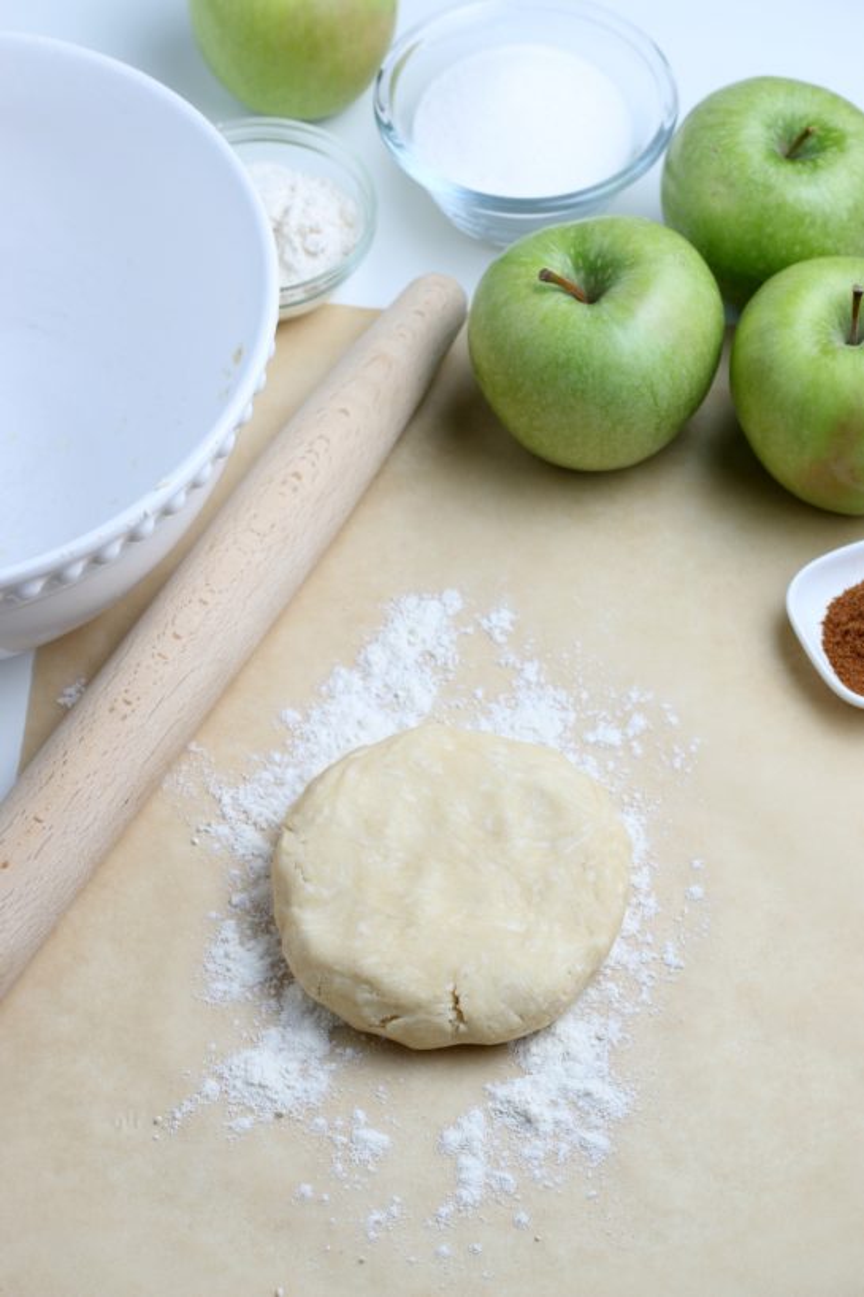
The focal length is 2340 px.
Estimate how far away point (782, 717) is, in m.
0.78
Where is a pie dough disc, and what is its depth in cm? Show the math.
Pixel: (451, 885)
Endpoints: (276, 910), (628, 863)
Apparent size = √((628 - 276)² + (910 - 863)²) = 355 px
Real size ≈ 10.9 cm
Depth = focal length · real size / apparent size = 2340 · 10.9 / 355 = 71.8 cm
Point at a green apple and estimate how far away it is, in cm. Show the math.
Pixel: (595, 340)
Endpoints: (503, 422), (696, 254)
Apparent size = √((696 - 503)² + (422 - 254)²) = 256 px
Real size ≈ 8.6 cm
Depth = focal length · real size / apparent size = 2340 · 8.6 / 256 = 78.6 cm
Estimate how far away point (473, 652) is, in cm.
78.9
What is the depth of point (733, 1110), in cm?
71.2
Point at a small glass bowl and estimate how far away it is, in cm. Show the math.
Pixel: (313, 164)
Endpoints: (282, 118), (341, 283)
Apparent size = √((341 - 282)² + (283 - 118)²) = 175 px
Real size ≈ 6.6 cm
Depth = focal length · real size / apparent size = 2340 · 6.6 / 175 = 88.3 cm
